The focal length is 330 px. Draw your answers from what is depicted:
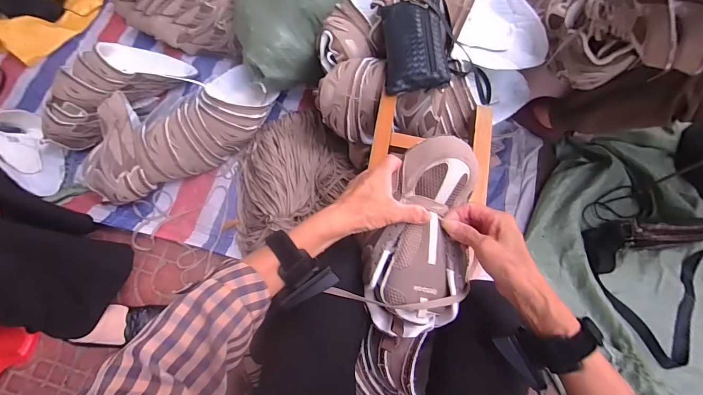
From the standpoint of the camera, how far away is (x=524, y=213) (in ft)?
3.069

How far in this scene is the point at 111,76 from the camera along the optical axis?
2.865 feet

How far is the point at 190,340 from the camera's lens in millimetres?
273

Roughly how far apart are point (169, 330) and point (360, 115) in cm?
56.9

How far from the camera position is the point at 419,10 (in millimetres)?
678

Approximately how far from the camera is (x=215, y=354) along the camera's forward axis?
273 mm

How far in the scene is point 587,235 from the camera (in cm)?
94.7

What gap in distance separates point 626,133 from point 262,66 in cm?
104.1

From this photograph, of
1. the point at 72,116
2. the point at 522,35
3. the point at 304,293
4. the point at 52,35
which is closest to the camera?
the point at 304,293

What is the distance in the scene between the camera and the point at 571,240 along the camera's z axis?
886 millimetres

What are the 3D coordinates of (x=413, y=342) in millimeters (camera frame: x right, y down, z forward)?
(84, 197, 454)

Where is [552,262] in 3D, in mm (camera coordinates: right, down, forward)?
(546, 176, 911)

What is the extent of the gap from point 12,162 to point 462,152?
1.130 m

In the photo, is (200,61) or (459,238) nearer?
(459,238)

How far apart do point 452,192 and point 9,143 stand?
116.1cm

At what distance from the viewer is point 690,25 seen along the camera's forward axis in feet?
1.521

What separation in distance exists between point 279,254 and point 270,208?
1.666 feet

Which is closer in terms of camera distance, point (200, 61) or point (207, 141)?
point (207, 141)

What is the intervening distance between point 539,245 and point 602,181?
9.18 inches

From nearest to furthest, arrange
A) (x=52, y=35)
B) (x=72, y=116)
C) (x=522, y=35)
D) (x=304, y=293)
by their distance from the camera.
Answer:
(x=304, y=293) < (x=522, y=35) < (x=72, y=116) < (x=52, y=35)

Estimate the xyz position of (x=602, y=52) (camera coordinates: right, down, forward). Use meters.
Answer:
(0.485, -0.282, 0.648)

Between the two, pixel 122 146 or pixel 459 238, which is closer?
pixel 459 238

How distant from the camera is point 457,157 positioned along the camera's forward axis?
39.2 cm
